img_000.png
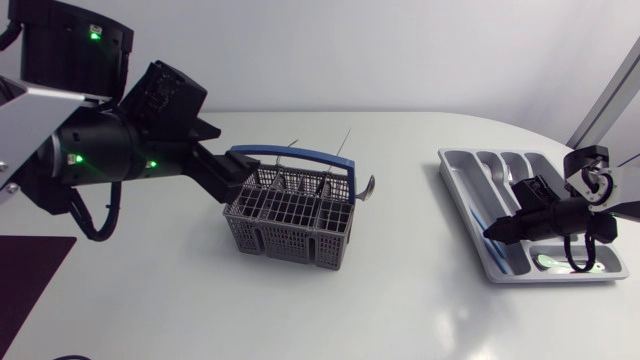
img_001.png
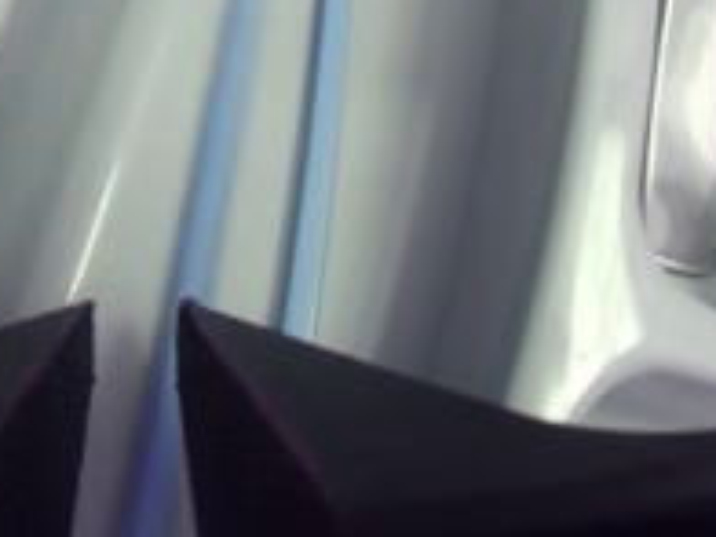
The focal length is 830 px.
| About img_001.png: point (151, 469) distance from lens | 0.132 m |
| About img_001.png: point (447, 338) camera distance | 0.130 m |
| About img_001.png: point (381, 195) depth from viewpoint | 0.145 m |
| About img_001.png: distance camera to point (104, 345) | 0.134 m |
